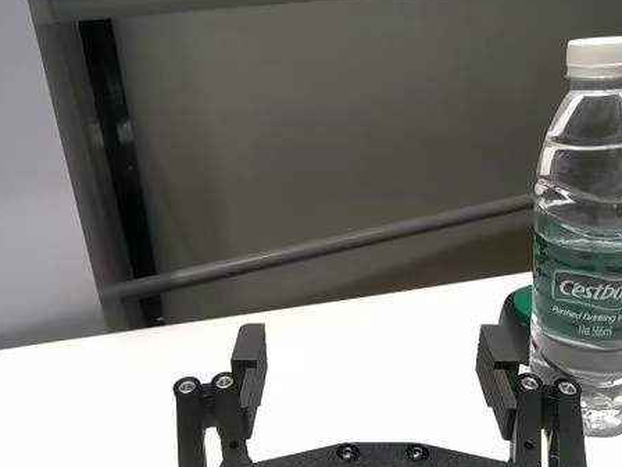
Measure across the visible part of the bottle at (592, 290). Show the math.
Real size ≈ 22.5 cm
Opposite edges: (588, 434), (600, 38)
Apparent size = sqrt((600 - 588)^2 + (434 - 38)^2) = 396 px
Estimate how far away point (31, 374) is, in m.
0.43
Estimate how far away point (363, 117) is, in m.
0.92
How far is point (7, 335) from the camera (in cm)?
48.3
